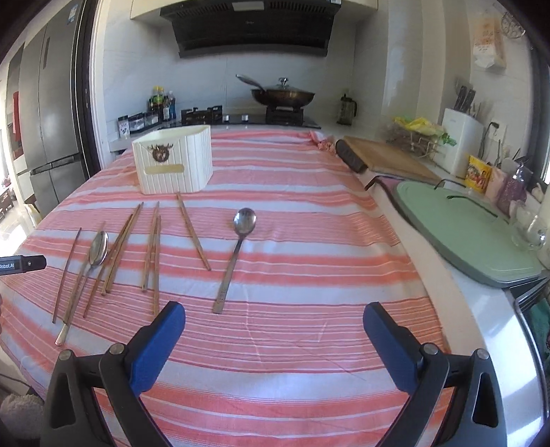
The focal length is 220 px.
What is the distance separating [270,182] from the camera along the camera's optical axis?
1.566ft

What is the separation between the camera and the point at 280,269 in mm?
269

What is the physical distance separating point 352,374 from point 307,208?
0.288 meters

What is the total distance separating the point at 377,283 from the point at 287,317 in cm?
12.6

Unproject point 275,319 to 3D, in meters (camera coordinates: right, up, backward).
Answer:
(0.000, -0.098, -0.208)

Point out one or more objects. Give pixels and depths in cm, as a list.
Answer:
- cream utensil holder (175, 164): 39.2 cm
- striped tablecloth (294, 346): 18.1 cm

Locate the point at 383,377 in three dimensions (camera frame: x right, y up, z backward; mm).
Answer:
(104, -142, -146)

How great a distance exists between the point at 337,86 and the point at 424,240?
127.5cm

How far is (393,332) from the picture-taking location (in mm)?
76

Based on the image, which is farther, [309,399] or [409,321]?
[409,321]

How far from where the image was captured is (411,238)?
0.891 ft

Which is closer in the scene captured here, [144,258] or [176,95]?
[144,258]

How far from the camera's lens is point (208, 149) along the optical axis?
1.467 feet

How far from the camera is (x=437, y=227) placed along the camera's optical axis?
9.37 inches

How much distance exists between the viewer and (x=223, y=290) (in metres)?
0.235

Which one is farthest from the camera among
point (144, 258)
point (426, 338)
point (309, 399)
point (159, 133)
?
point (159, 133)

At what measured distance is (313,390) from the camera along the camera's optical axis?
14.2 centimetres

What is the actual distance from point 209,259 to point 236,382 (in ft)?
0.548
